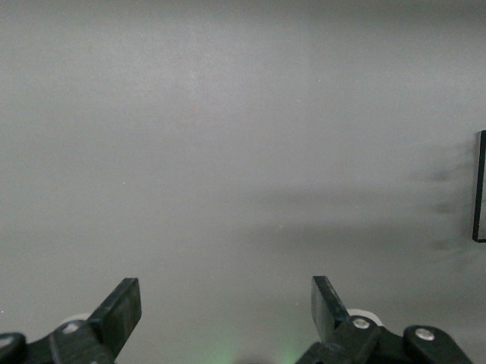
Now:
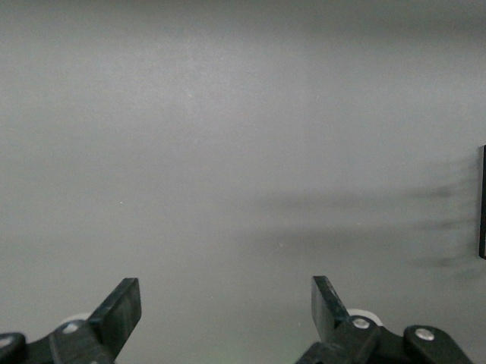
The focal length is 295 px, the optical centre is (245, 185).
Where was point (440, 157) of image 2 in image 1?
[438, 142]
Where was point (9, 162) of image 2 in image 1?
[12, 141]
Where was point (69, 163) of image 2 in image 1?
[72, 143]
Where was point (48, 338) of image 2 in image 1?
on the gripper
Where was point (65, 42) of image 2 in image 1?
[68, 21]
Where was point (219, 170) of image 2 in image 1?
[221, 151]
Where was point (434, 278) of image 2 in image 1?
[429, 261]
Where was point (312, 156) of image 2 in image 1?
[313, 139]
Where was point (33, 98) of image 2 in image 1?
[35, 77]
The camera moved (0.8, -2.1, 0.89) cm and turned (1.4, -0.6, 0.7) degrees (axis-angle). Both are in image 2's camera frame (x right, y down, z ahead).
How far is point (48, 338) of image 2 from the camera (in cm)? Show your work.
In image 1: it moves with the camera, so can't triangulate
Depth ~ 10.6 cm
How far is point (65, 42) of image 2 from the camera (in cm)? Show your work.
In image 1: (68, 21)
Lens distortion: small
Corrected for the turn = (68, 21) rotated by (-1.4, 0.6, -0.7) degrees = (73, 33)
Shift in y = 33 - 42 = -9 px, too small to triangulate
Depth ~ 52.4 cm
